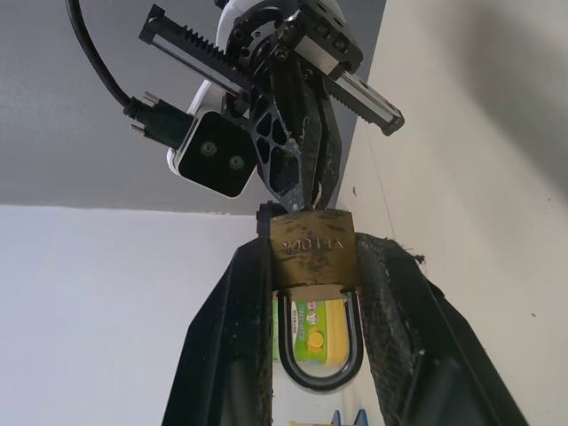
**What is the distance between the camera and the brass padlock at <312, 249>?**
approximately 90 millimeters

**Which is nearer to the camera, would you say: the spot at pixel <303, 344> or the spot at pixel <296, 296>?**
the spot at pixel <296, 296>

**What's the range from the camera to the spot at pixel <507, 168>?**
approximately 217 millimeters

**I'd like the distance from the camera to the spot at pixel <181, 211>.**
approximately 871 millimeters

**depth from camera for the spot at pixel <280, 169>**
approximately 117 millimeters

